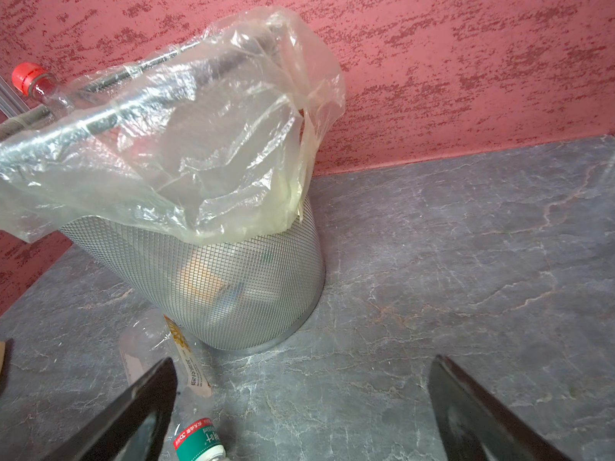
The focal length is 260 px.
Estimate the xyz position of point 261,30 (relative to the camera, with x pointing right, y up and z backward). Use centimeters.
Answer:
(-2.7, 11.1, -15.0)

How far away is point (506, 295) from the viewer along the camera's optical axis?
29.8 cm

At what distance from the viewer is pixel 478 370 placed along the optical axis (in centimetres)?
25.7

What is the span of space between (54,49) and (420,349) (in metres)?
0.799

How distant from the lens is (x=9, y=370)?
1.333 feet

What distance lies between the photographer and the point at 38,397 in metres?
0.360

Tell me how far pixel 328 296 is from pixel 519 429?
293mm

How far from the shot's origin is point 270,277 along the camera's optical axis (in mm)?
258

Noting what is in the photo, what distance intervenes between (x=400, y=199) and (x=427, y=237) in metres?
0.092

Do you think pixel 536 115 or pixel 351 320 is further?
pixel 536 115

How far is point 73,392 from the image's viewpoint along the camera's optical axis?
351 mm

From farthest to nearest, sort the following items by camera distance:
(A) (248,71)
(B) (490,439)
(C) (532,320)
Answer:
(C) (532,320)
(A) (248,71)
(B) (490,439)

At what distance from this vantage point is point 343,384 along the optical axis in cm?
27.7

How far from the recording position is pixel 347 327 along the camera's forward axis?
31.8 cm

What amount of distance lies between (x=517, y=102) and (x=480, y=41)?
4.80 inches

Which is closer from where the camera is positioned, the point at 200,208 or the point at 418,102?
the point at 200,208

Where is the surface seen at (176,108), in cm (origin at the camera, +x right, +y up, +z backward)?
(-6.5, 5.6, -12.4)
